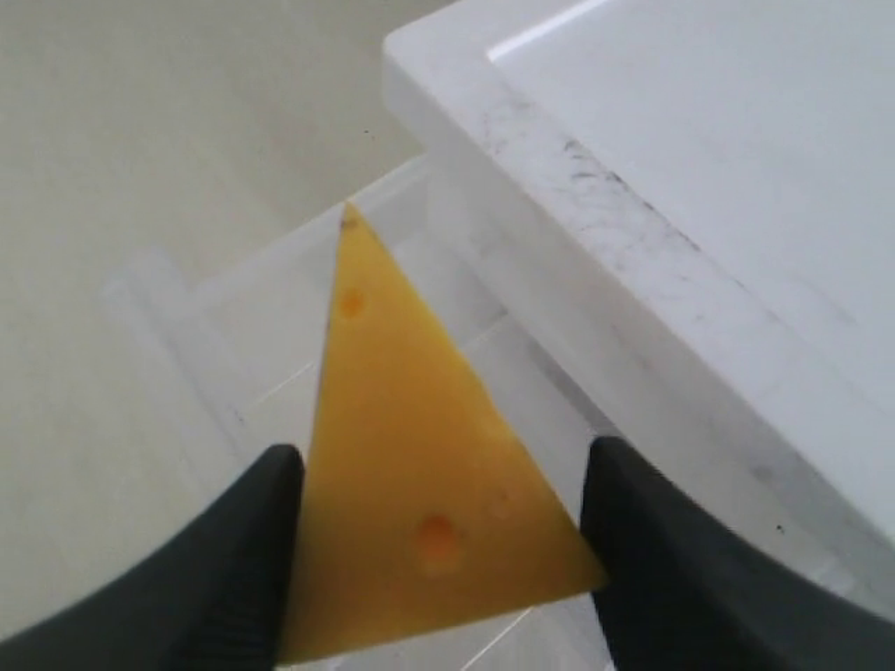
(1) Compared with the right side of the image, does the left side show more or less of the flat opaque white lid at [726, 182]?
Solution: Less.
(2) To crop the yellow sponge at [397, 378] out of the photo while keeping the flat opaque white lid at [726, 182], which edge should you trim from: bottom or top?
Solution: Bottom.
(3) If I nudge the yellow sponge at [397, 378] closer to the flat opaque white lid at [726, 182], which way does it travel in the photo, left or right?
Solution: Right.
(4) Sweeping a ruler's edge bottom-to-top across the picture, which object does it meet first, the yellow sponge at [397, 378] or the flat opaque white lid at [726, 182]?
Solution: The yellow sponge.
